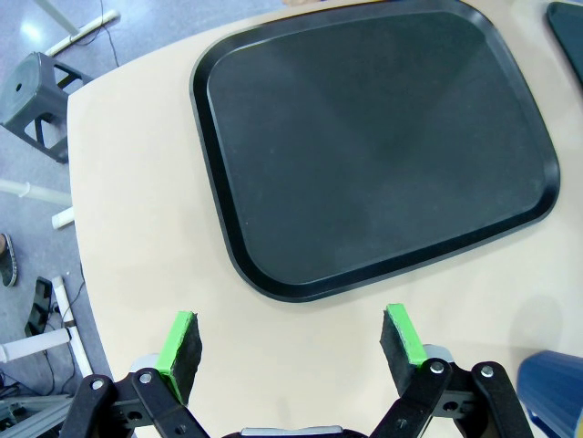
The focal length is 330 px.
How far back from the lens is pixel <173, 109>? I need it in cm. About 30.2 centimeters
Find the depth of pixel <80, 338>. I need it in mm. About 1146 millimeters
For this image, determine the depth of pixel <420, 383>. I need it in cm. About 8.4 centimeters
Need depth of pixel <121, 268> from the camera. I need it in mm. About 291 millimeters
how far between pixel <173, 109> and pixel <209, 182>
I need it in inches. About 3.7 inches
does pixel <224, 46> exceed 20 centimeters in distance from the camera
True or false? True
